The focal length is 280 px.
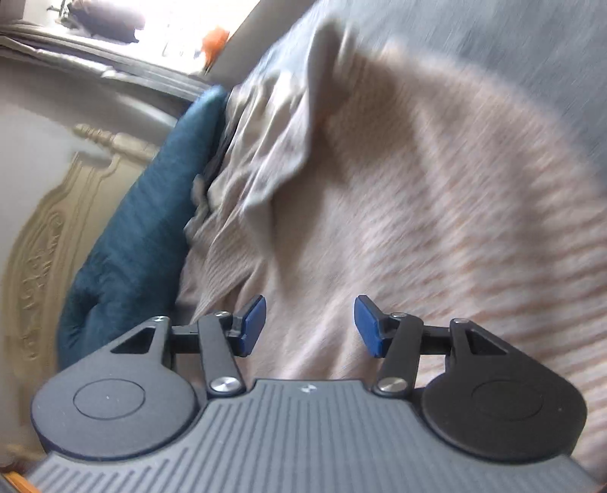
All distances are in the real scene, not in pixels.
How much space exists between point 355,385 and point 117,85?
2.269 meters

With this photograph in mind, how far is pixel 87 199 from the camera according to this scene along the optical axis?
1280 mm

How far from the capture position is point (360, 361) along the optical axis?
27.2 centimetres

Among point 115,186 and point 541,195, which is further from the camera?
point 115,186

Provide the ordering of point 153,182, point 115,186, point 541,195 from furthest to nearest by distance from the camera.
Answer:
point 115,186 → point 153,182 → point 541,195

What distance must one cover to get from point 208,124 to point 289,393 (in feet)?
3.954

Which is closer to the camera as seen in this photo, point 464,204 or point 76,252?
point 464,204

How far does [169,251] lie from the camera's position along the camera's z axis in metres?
0.879

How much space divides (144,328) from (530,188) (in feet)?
0.888

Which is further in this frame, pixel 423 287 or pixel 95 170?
pixel 95 170

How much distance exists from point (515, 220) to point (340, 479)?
22.6 centimetres

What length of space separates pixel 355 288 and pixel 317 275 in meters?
0.074

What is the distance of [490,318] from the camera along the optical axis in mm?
181

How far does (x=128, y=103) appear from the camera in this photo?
1518 millimetres

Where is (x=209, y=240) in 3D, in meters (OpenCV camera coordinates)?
(-0.245, -0.008, 0.661)

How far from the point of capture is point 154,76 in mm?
1546

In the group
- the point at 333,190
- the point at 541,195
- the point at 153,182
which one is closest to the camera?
the point at 541,195

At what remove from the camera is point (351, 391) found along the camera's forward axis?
63mm

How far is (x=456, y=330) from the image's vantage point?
8.8cm

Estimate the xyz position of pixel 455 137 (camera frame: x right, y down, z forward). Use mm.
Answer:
(149, -109, 249)

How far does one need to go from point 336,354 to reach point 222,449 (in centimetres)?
27.5

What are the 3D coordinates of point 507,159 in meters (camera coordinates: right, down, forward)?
(0.178, -0.076, 0.202)

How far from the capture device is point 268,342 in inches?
16.30
